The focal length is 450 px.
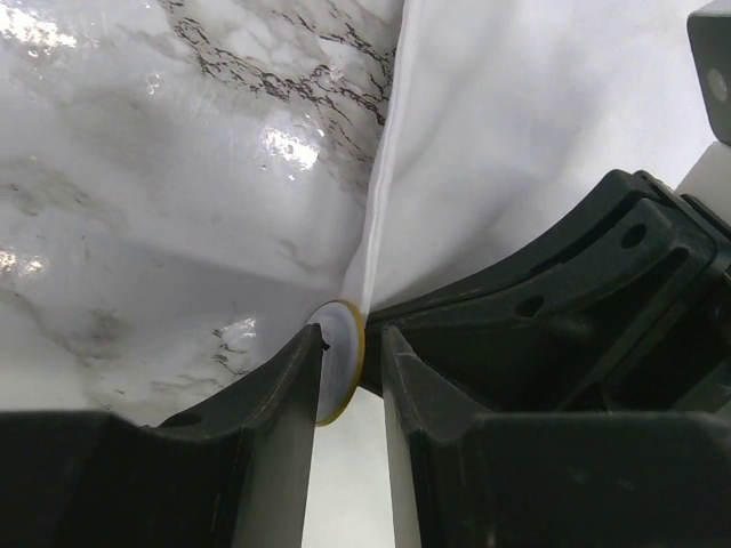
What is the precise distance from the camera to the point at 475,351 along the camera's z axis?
147 millimetres

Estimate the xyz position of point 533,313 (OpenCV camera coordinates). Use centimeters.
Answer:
(4.9, 1.0, 13.2)

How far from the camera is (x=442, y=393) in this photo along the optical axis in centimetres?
8.9

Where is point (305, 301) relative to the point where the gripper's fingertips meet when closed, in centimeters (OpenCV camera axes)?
(-1.7, -1.0, 1.9)

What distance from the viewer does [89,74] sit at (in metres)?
0.114

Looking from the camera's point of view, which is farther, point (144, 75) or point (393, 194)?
point (393, 194)

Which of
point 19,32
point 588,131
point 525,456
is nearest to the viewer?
point 525,456

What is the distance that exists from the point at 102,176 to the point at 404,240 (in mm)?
106

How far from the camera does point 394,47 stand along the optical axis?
15.3 cm

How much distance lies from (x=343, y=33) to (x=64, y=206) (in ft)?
0.321

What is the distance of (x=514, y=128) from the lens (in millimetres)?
191

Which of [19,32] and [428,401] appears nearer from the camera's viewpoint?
[428,401]

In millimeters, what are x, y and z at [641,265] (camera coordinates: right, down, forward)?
(68, -3, 110)

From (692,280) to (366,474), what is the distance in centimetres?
16.6

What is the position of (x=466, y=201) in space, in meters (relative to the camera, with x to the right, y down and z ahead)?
(0.042, -0.033, 0.191)

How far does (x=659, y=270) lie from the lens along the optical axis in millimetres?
111

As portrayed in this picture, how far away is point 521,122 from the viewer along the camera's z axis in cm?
19.2

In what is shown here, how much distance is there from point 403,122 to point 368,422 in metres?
0.132

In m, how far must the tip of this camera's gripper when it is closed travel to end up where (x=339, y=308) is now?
0.018

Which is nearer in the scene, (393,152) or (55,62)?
(55,62)

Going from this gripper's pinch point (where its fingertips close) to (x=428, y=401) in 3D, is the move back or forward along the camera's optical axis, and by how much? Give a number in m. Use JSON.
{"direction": "back", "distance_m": 0.064}

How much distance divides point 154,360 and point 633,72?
247 mm

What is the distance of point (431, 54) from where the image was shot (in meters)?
0.160

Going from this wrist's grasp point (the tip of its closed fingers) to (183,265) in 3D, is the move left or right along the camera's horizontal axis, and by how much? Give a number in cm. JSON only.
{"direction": "left", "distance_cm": 5.3}

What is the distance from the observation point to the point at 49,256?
0.404ft

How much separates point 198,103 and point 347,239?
0.223 feet

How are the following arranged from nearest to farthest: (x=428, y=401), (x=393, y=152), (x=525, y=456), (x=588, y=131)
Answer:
(x=525, y=456) → (x=428, y=401) → (x=393, y=152) → (x=588, y=131)
